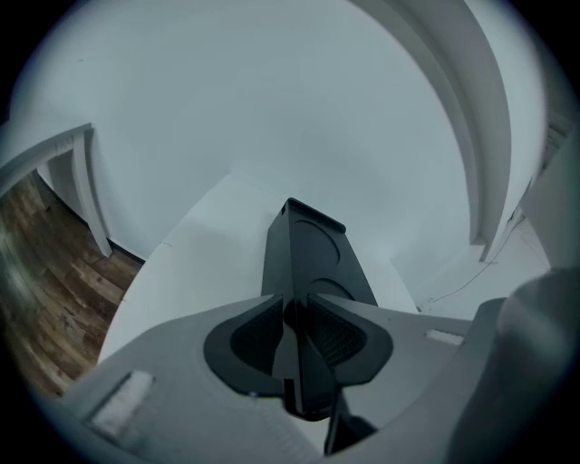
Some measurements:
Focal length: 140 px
How much is the distance from the surface at 406,163 to the box at 317,250?
A. 0.198 meters
B. 0.391 meters
Answer: B
distance camera the box at 317,250
A. 0.167 meters
B. 0.047 meters
C. 0.089 meters
D. 0.025 meters
Answer: A
Checking: how far is the surface at 236,314 from my camera right now?
A. 0.146 meters
B. 0.071 meters
C. 0.035 meters
Answer: B
Is the surface at 321,119 in excess of 0.1 meters from the lens?
A. No
B. Yes
Answer: B
Please report the distance between the lens and the surface at 284,208.
A. 0.412 meters
B. 0.225 meters
Answer: B
